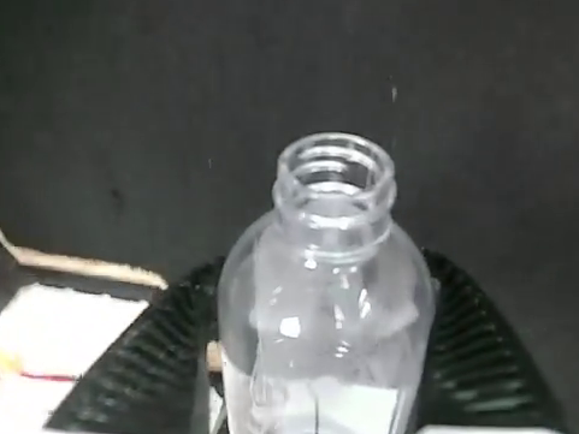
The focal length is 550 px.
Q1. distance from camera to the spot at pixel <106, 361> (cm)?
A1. The depth is 9.8 centimeters.

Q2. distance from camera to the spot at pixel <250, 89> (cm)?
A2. The depth is 16.1 centimeters.

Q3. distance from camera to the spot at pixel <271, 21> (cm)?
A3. The depth is 14.9 centimeters.

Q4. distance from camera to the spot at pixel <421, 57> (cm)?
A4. The depth is 14.8 centimeters.

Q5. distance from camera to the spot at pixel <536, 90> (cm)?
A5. The depth is 14.8 centimeters.

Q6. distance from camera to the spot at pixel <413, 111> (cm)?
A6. The depth is 15.7 centimeters.

